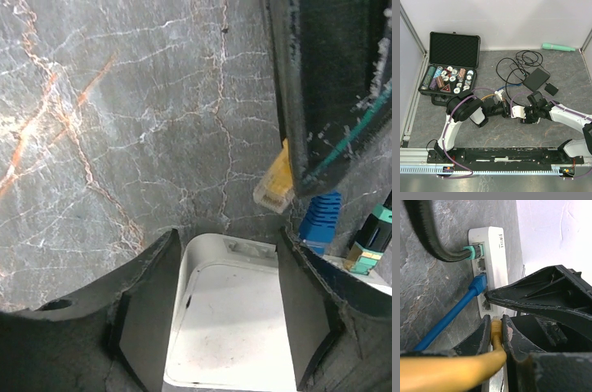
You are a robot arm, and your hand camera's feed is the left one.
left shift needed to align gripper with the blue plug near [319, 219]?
no

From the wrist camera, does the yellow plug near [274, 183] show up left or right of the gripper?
I'd say right.

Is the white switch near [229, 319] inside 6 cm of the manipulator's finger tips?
yes

